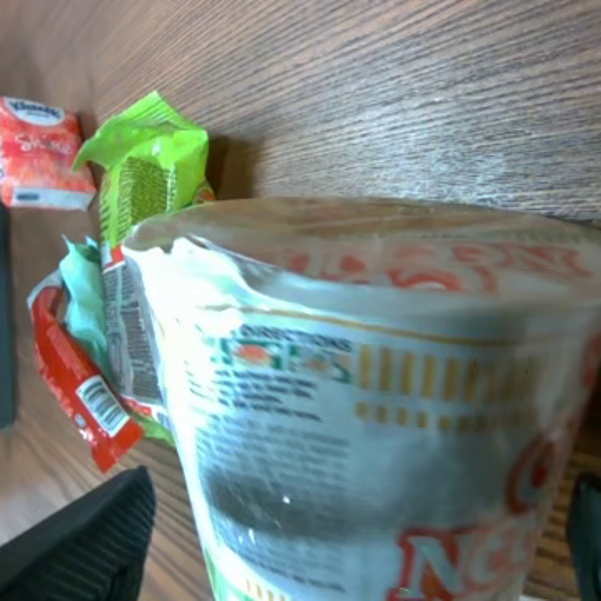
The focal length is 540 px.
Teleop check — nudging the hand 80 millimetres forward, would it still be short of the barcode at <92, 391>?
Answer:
Yep.
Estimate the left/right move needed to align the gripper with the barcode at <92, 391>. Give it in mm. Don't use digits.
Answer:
One hundred forty-one millimetres left.
